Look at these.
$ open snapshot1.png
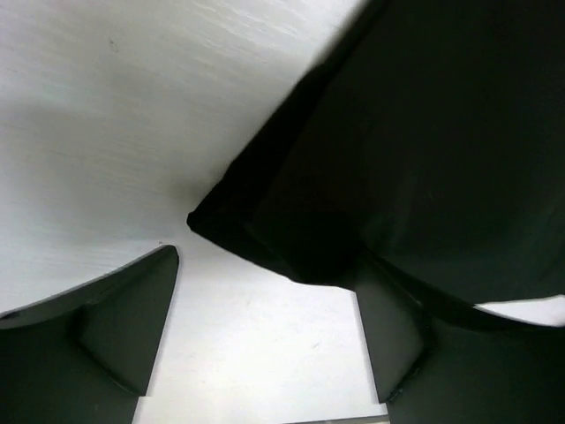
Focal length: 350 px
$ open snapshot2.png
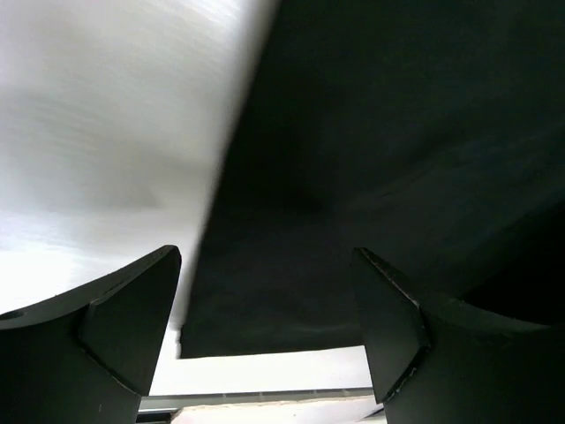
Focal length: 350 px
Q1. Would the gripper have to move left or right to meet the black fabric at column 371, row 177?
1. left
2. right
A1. 2

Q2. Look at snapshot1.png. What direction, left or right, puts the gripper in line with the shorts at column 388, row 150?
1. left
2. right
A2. 2

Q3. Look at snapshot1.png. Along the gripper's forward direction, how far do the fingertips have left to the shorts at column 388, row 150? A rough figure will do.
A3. 1 inch

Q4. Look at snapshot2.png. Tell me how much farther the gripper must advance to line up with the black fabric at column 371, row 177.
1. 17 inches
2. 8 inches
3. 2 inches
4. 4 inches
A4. 3

